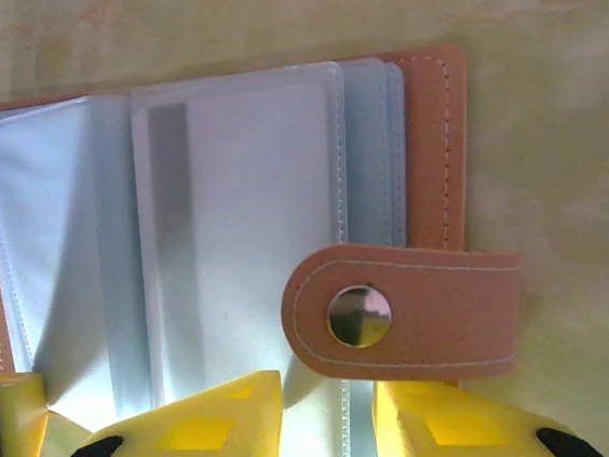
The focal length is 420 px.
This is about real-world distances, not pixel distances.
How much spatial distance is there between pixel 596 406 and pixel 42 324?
150 millimetres

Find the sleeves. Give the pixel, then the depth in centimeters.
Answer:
(232, 234), 9.8 centimeters

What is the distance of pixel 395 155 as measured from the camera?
0.086 metres

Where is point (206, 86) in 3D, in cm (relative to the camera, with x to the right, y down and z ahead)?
(-2.2, -3.3, 9.7)

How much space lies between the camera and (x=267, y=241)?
94 mm

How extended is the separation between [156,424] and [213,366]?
0.119 feet

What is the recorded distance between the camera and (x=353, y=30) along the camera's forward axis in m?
0.094

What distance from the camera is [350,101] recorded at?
0.086m

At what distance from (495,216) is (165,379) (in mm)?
92

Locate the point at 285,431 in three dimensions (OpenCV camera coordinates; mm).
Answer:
(-4, 47, 98)

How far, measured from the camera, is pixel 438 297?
68mm

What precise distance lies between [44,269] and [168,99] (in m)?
0.069

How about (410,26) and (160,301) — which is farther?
(160,301)

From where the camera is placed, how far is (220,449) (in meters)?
0.061

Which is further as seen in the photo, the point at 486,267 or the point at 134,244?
the point at 134,244

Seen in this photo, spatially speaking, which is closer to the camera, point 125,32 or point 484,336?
point 484,336

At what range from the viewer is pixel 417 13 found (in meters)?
0.088

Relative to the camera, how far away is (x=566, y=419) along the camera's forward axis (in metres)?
0.082
